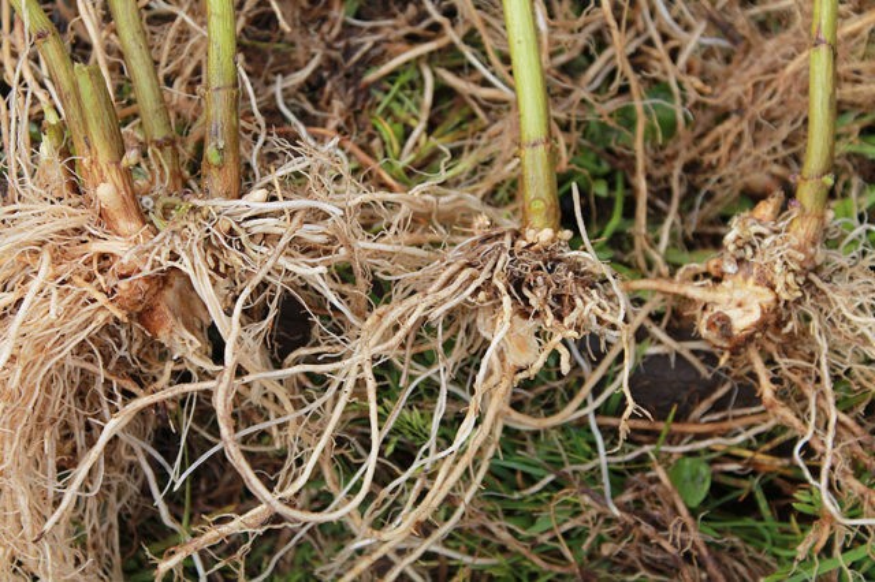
Input: Work out how far the surface at (222, 279) is from the camera's viewpoint.
Output: Approx. 44.8 cm
Input: Can you tell me whether the thick green stem at pixel (107, 157) or the surface at (332, 12) is closer to the camera?
Output: The thick green stem at pixel (107, 157)
Input: Which is closer: the surface at (751, 161), the surface at (28, 435)?
Output: The surface at (28, 435)
Input: Based on this photo, what's the distance between the surface at (332, 12) and the thick green stem at pixel (107, 157)?
Output: Approx. 14.6 cm
